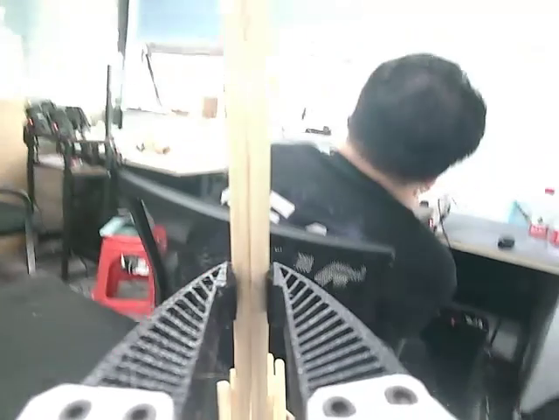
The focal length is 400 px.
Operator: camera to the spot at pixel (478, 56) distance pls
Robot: 1.63 metres.
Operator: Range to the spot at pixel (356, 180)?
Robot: 0.66 metres.
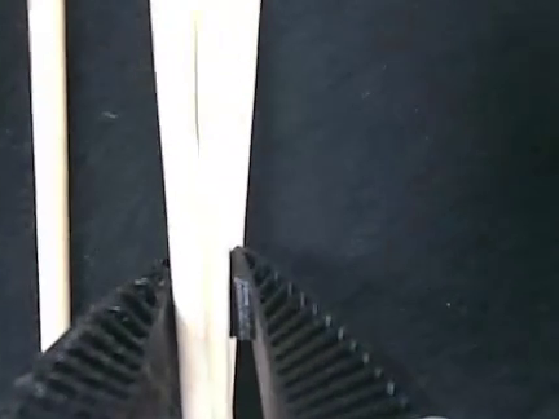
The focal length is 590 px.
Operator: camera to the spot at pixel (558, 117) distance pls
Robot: 0.12 metres.
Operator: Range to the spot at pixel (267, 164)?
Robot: 0.12 metres.
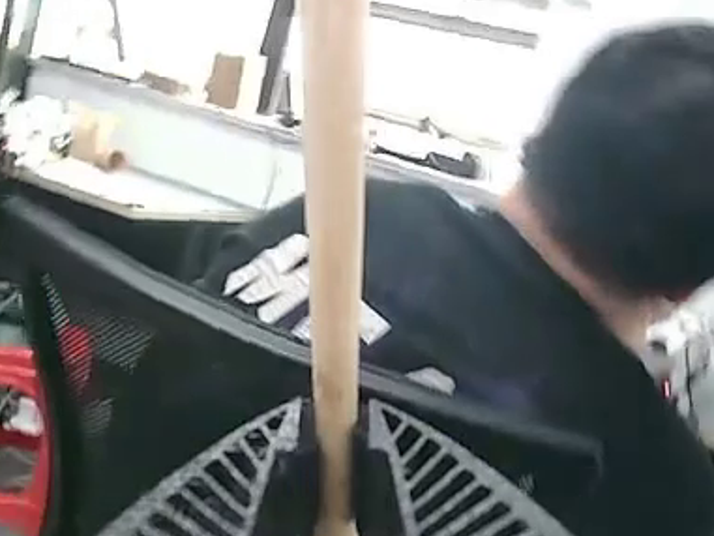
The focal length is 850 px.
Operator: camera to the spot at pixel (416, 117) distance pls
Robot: 2.17 metres.
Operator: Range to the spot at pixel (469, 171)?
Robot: 2.05 metres.
